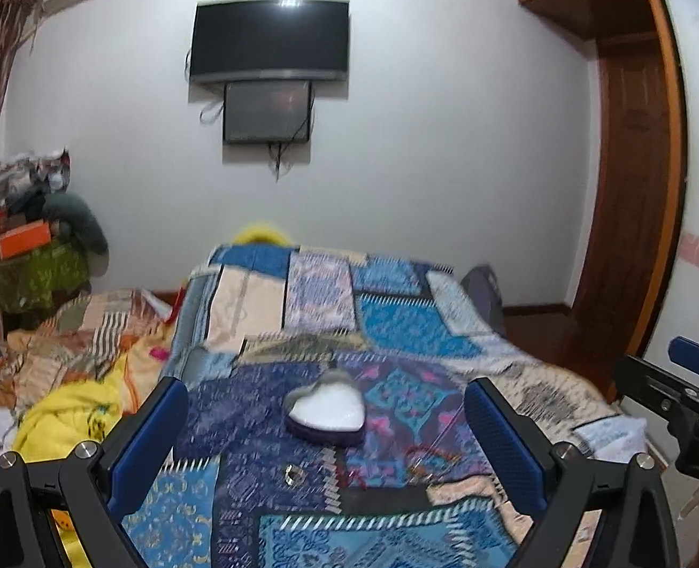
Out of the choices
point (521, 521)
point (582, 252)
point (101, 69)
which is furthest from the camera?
point (582, 252)

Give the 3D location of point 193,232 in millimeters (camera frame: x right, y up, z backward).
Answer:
(-767, 259, -1487)

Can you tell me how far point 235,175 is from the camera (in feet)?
4.690

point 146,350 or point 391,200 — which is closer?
point 146,350

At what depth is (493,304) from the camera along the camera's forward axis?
5.335 feet

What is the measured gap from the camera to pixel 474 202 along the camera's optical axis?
167.9 cm

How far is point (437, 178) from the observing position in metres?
1.597

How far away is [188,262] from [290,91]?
97.7 cm

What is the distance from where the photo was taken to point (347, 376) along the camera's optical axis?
1.364 ft

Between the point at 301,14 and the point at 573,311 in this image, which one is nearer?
the point at 301,14

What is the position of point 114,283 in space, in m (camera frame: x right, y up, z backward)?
(-1.293, 0.008, -1.480)

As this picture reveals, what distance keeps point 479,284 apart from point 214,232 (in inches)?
55.18

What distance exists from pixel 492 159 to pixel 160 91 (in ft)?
5.781

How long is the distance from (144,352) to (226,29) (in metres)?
1.419

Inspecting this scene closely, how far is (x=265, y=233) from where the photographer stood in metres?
1.556

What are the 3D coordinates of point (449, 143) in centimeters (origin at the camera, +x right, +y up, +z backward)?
(52.6, 72.2, -154.0)

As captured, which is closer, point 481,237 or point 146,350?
point 146,350

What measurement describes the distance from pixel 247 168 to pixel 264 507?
4.768 feet

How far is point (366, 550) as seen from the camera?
0.225 metres

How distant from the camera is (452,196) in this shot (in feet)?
5.399

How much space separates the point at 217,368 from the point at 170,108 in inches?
55.42

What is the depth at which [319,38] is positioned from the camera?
1.193 metres

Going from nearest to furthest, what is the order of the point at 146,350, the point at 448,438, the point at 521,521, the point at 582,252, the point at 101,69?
the point at 521,521 → the point at 448,438 → the point at 146,350 → the point at 101,69 → the point at 582,252
